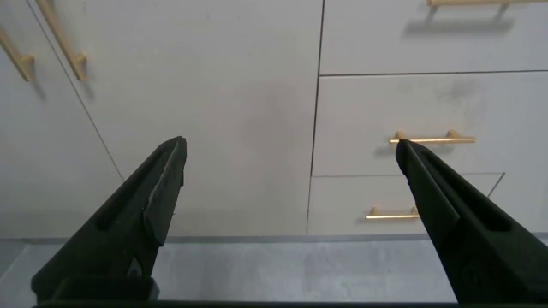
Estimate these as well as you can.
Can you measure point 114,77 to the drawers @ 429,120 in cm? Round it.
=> 53
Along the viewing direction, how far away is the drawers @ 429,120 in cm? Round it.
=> 48
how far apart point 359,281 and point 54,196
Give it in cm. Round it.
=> 77
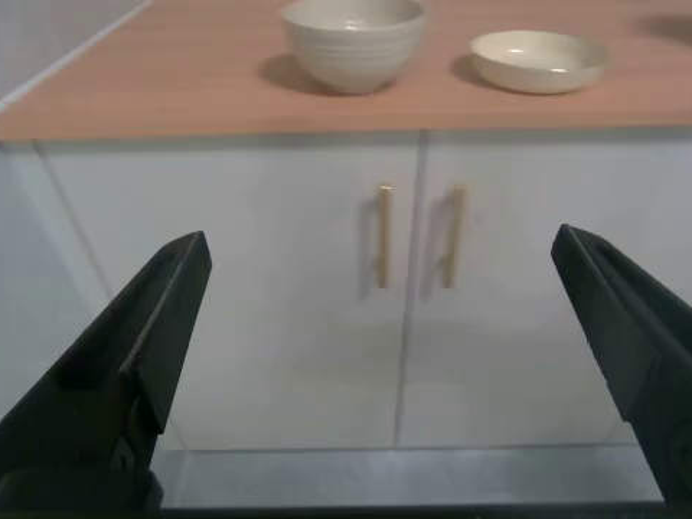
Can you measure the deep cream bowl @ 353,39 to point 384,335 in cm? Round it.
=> 38
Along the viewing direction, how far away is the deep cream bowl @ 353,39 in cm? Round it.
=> 39
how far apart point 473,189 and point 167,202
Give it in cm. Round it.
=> 31
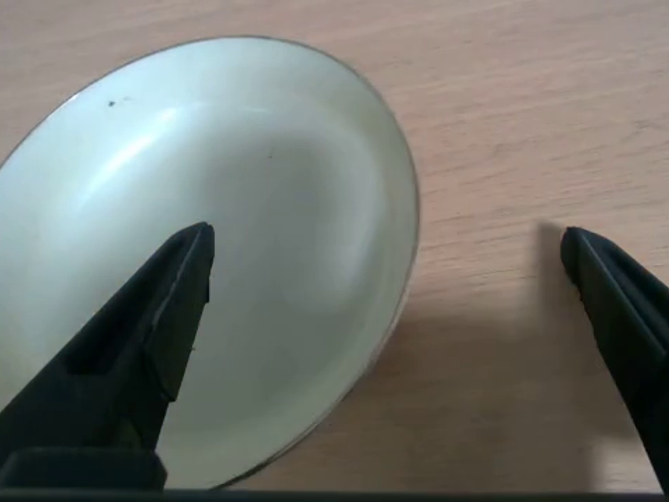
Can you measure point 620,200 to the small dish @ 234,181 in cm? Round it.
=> 14
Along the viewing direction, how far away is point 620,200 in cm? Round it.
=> 14
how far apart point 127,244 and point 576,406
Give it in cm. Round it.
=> 17
